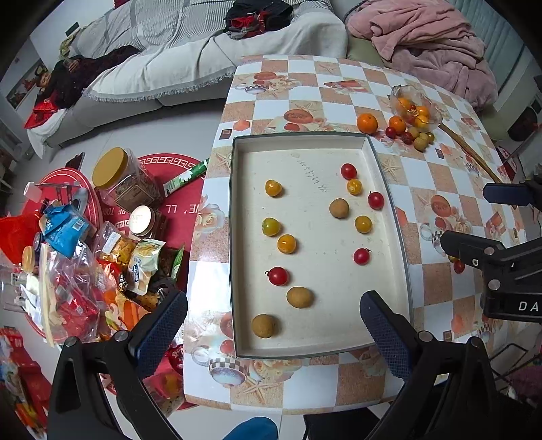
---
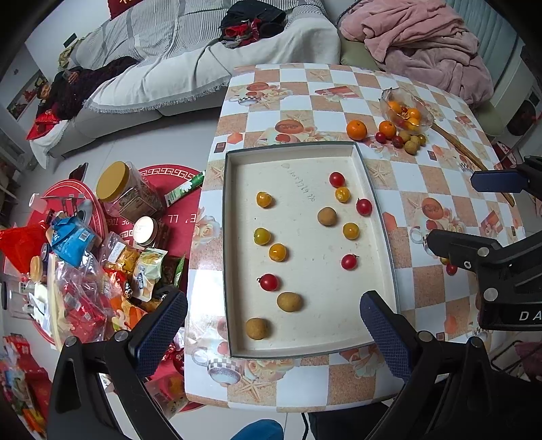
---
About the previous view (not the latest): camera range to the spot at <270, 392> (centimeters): 19.8
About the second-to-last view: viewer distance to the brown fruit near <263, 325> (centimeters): 20.9
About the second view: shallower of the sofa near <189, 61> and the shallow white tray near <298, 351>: shallow white tray
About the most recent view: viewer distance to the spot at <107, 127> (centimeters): 99.0
